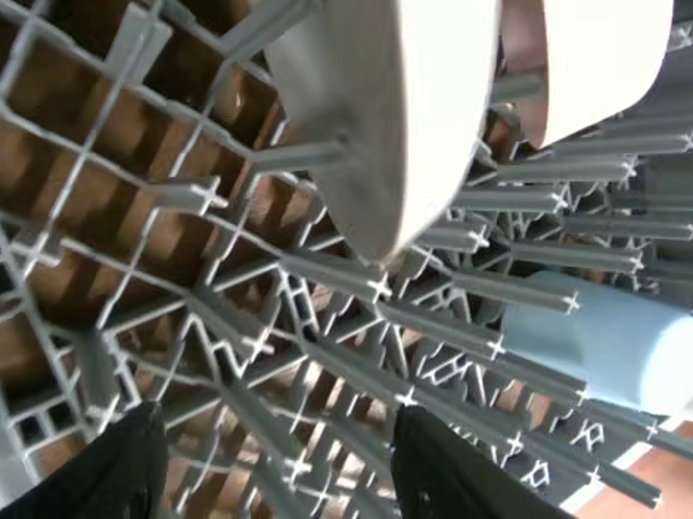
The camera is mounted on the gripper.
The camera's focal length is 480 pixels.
Q1. Find the left/right offset of the light blue cup seen at (627, 342) relative to the tips of the gripper. [cm]
A1. 18.6 cm to the right.

Q2. In the approach direction, what's the distance between the fingertips and the light blue cup seen at (627, 342), in cm?
A2. 14.1 cm.

